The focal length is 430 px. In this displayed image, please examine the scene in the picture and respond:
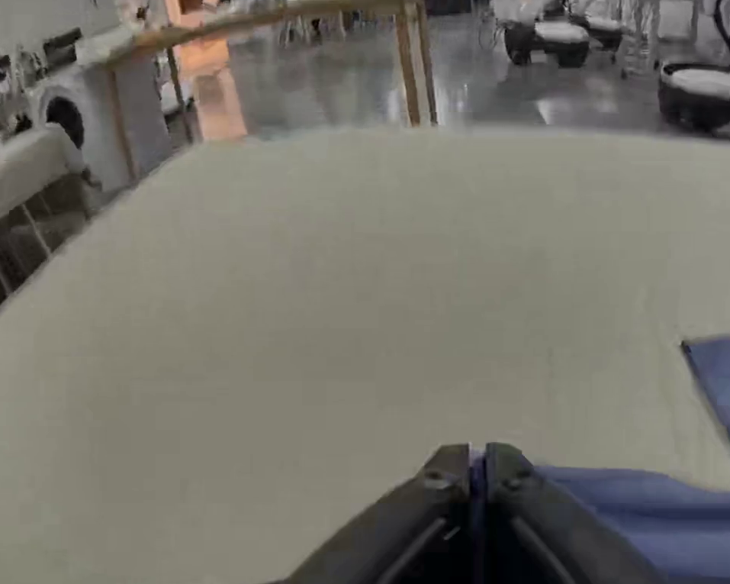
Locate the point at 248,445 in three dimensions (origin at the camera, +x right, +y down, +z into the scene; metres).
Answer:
(-0.110, 0.137, 0.375)

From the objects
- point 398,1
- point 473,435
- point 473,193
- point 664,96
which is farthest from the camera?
point 664,96

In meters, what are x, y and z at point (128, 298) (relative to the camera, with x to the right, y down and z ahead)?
(-0.355, 0.015, 0.599)

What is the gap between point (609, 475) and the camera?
267mm

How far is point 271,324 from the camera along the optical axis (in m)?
0.494

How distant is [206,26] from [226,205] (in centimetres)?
129.4

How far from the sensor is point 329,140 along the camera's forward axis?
0.926 meters

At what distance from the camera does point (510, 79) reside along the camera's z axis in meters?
2.962

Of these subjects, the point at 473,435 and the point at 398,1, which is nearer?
the point at 473,435

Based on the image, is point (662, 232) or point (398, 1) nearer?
point (662, 232)

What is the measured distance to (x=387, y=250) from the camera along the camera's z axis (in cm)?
56.2

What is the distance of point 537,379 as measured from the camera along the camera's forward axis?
362 mm

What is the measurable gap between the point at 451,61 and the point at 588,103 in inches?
70.80

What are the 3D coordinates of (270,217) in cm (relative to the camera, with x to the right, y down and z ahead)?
(-15.7, -11.8, 69.7)

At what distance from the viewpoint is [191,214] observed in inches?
30.30

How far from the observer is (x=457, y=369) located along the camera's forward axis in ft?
1.287

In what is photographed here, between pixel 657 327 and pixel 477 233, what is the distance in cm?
26.4

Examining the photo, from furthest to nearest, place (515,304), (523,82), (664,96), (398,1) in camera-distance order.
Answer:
(523,82), (664,96), (398,1), (515,304)

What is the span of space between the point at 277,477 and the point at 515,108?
2.619 m

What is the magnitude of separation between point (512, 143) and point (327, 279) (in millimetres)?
486

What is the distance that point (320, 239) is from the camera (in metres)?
0.616

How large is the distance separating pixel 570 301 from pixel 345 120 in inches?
98.15
